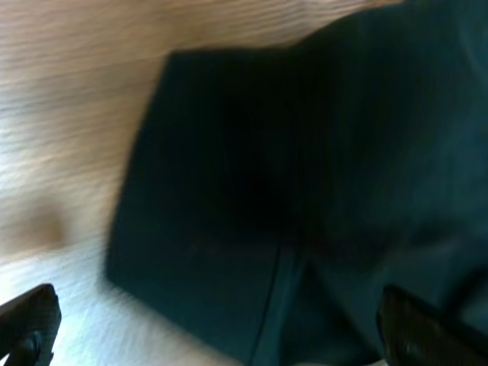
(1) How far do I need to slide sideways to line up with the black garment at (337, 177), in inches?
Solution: right 2.1 in
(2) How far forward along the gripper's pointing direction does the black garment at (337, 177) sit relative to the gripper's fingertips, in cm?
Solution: 6.3 cm
